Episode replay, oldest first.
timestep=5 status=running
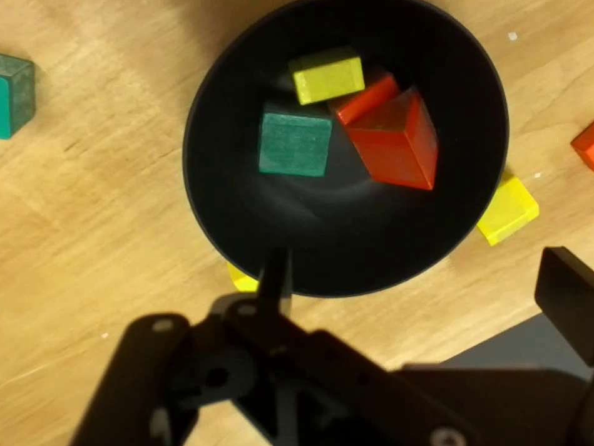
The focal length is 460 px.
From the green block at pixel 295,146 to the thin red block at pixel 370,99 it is 5.0 cm.
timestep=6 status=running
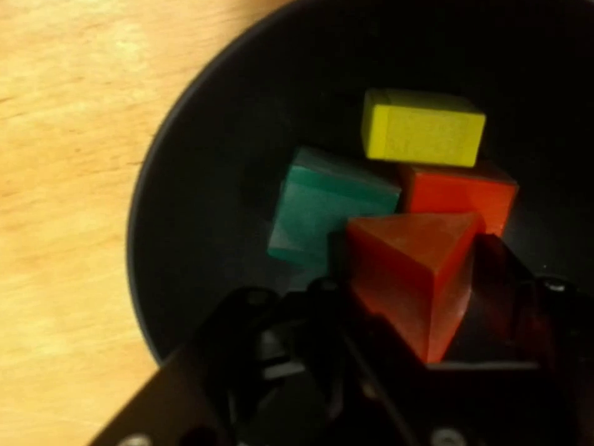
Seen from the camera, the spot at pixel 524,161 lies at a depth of 16.7 cm.
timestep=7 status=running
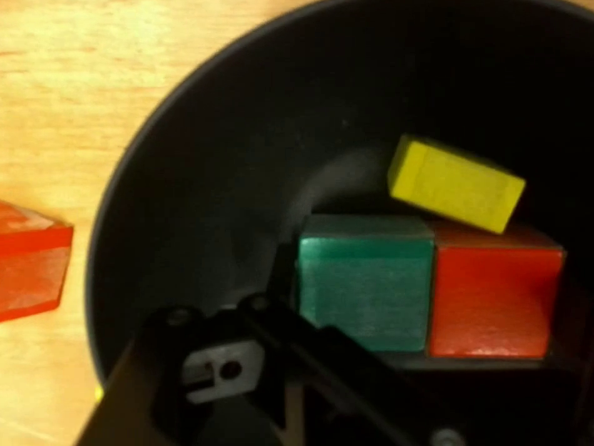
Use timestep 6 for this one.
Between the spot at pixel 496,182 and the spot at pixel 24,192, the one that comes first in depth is the spot at pixel 496,182.
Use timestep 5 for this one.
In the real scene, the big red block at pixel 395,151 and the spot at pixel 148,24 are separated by 14.9 cm, point to point.
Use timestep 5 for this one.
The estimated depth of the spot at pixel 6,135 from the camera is 24.6 cm.
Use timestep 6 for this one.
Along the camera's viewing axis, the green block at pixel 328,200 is 16.0 cm out.
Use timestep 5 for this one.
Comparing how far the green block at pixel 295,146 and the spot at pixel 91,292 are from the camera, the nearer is the green block at pixel 295,146.
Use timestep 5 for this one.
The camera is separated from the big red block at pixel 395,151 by 24.8 cm.
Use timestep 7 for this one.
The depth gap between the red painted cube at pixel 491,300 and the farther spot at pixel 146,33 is 3.0 cm.
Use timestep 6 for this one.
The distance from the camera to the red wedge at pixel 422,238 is 14.5 cm.
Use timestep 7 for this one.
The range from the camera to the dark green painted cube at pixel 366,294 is 14.2 cm.
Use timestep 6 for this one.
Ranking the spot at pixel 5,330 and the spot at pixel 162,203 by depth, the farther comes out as the spot at pixel 5,330.
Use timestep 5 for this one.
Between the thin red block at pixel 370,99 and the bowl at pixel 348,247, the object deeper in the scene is the bowl.
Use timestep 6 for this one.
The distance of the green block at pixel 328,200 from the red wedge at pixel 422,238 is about 3.5 cm.
